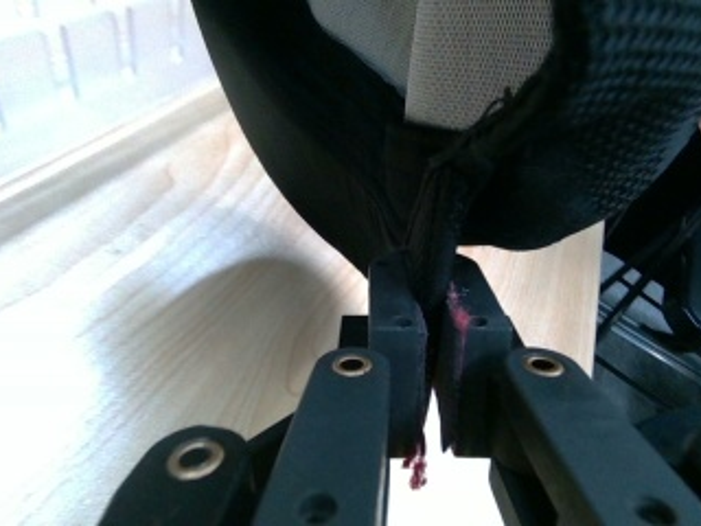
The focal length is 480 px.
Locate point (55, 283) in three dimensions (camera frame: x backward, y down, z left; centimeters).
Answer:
(-20.7, 0.9, 12.5)

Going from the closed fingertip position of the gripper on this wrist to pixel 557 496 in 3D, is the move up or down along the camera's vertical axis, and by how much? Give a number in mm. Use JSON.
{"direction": "down", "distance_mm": 20}

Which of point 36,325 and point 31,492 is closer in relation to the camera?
point 31,492

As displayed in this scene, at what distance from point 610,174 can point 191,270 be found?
0.197 metres

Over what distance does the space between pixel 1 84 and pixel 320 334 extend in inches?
6.72

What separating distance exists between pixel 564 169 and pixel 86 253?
21.3cm

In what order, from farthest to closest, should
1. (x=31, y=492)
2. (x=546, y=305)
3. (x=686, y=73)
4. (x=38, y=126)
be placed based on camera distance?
(x=546, y=305) > (x=38, y=126) > (x=31, y=492) > (x=686, y=73)

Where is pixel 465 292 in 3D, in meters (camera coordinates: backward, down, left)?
(-0.091, 0.006, -0.022)

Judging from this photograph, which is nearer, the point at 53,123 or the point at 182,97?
the point at 53,123

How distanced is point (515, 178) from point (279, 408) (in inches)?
6.15

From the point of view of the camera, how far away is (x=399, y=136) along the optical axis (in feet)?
0.316

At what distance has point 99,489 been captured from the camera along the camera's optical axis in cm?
16.5

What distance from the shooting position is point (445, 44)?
7.8 centimetres

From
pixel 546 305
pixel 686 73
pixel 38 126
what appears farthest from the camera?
pixel 546 305

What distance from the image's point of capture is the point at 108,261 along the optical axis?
0.222 meters

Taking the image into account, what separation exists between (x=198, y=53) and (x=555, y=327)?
0.929 feet

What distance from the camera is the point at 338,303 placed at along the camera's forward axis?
0.813ft

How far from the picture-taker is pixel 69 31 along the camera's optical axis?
21.6cm

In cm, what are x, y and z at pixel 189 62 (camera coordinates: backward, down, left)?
(-30.5, -12.7, 10.2)

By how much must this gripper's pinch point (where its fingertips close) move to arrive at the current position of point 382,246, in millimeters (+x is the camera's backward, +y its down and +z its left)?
(-32, -13, 5)

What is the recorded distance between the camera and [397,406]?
8.1 centimetres

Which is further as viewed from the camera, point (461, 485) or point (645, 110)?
point (461, 485)

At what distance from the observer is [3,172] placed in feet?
0.738

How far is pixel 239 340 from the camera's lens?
8.54 inches

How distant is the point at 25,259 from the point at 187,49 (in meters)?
0.161

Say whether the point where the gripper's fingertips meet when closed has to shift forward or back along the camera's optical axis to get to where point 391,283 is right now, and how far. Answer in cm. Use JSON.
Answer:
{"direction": "back", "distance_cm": 1.8}

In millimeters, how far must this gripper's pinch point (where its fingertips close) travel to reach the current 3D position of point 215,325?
131
